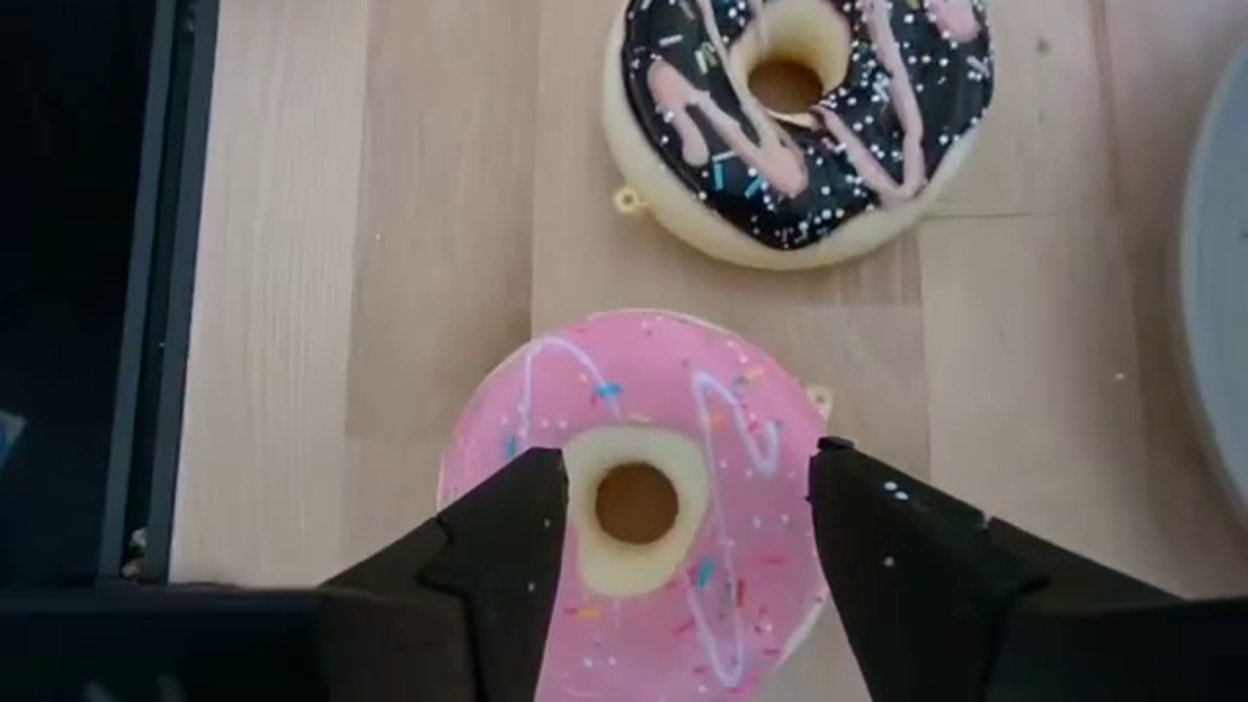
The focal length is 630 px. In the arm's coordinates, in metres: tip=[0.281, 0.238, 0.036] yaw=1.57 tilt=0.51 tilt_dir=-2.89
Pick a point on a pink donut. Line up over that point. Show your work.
Pink donut: at (663, 496)
Going straight down, the gripper lands at: (690, 458)
Offset right in the image: about -0.006 m
Offset up in the image: about -0.008 m
Image right, in the arm's axes = (cos(yaw), sin(yaw)) = (cos(1.57), sin(1.57)) = (0.001, 1.000)
Image up, in the arm's axes = (-sin(yaw), cos(yaw)) = (-1.000, 0.001)
Move = offset right * image right + offset up * image up = -0.006 * (0.001, 1.000) + (-0.008) * (-1.000, 0.001) = (0.008, -0.006) m
Goal = tip + move = (0.281, 0.238) + (0.008, -0.006) = (0.289, 0.232) m
Length of the move = sqrt(0.008^2 + (-0.006)^2) = 0.010 m
Lined up before moving (within 0.02 m)? 0.010 < 0.02, so yes
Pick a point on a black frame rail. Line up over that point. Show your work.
Black frame rail: at (158, 293)
Going straight down, the gripper lands at: (690, 458)
Offset right in the image: about -0.142 m
Offset up in the image: about 0.042 m
Image right, in the arm's axes = (cos(yaw), sin(yaw)) = (cos(1.57), sin(1.57)) = (0.001, 1.000)
Image up, in the arm's axes = (-sin(yaw), cos(yaw)) = (-1.000, 0.001)
Move = offset right * image right + offset up * image up = -0.142 * (0.001, 1.000) + 0.042 * (-1.000, 0.001) = (-0.042, -0.142) m
Goal = tip + move = (0.281, 0.238) + (-0.042, -0.142) = (0.239, 0.096) m
Length of the move = sqrt((-0.042)^2 + (-0.142)^2) = 0.148 m
Lined up before moving (within 0.02 m)? 0.148 >= 0.02, so no
